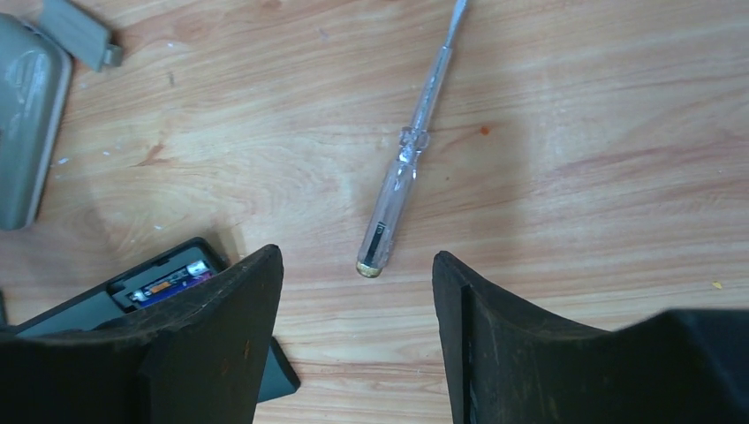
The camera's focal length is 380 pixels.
The axial distance from the jaws to the screwdriver at (x=375, y=249) is 1.9 cm.
Centering the tool tip on the screwdriver at (x=375, y=249) calls for a sideways translation of 0.8 cm right.
